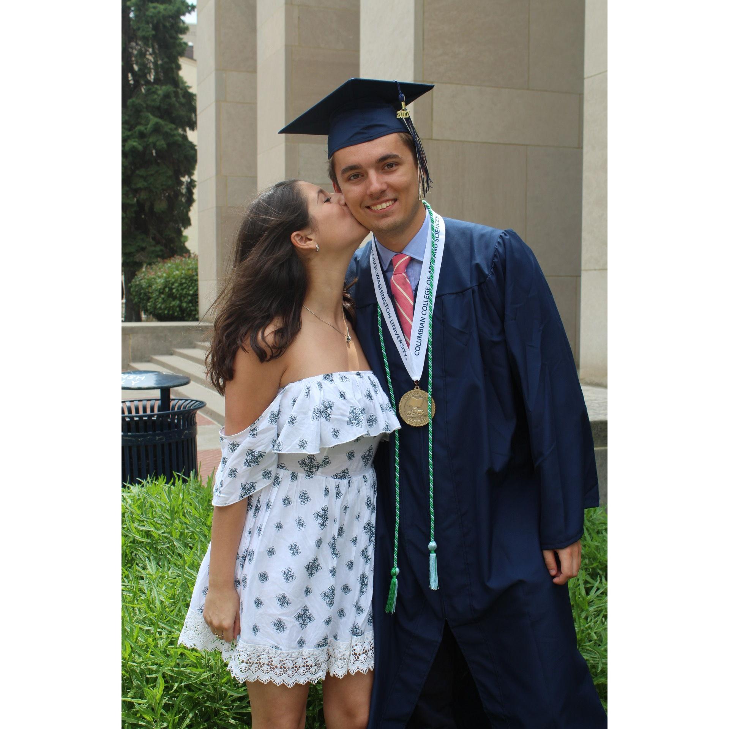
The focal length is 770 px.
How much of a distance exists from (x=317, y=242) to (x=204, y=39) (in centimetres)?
1308

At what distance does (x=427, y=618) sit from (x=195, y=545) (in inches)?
92.2

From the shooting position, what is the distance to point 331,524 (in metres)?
2.30

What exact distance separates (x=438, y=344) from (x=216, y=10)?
12.7 meters

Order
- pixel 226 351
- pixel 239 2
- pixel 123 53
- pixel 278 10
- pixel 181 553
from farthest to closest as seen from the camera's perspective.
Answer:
1. pixel 123 53
2. pixel 239 2
3. pixel 278 10
4. pixel 181 553
5. pixel 226 351

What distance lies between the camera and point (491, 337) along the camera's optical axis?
2.37 metres

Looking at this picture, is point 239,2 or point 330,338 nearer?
point 330,338

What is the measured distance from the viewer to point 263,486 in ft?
7.58

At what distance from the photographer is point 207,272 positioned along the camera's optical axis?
1444 cm

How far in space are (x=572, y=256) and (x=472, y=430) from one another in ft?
17.4

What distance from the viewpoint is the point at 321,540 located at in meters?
2.29

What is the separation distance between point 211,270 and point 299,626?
487 inches

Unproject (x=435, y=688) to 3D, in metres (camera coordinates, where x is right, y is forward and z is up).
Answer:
(0.24, 2.61, -1.10)

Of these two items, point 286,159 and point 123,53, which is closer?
point 286,159

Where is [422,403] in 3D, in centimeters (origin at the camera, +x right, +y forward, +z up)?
(18, 238, -12)

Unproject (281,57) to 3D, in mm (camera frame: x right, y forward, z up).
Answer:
(-1117, 10328, 4131)

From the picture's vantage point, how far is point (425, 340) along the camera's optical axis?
238cm

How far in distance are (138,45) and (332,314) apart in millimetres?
29252

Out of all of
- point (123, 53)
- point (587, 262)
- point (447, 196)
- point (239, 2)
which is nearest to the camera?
point (587, 262)

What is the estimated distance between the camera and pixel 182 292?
16938 mm

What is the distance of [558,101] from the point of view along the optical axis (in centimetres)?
707

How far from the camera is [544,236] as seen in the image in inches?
282

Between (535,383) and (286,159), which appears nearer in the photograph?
(535,383)
